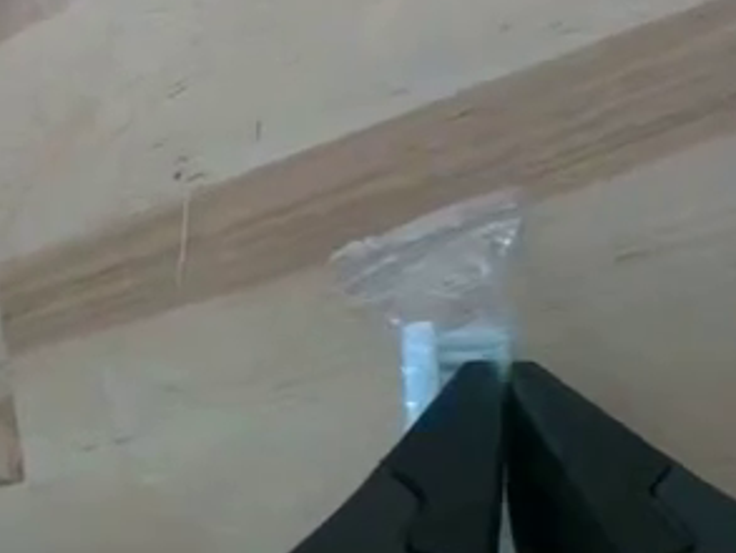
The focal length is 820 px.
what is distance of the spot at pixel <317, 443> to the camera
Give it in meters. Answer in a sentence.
The camera is separated from the spot at pixel <317, 443> by 0.132 meters.
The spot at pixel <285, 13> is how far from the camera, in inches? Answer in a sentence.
The spot at pixel <285, 13> sits 5.3 inches from the camera.
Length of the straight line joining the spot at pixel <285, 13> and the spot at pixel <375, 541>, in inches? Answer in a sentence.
The segment joining the spot at pixel <285, 13> and the spot at pixel <375, 541> has a length of 3.8 inches.
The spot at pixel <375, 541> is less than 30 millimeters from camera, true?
no
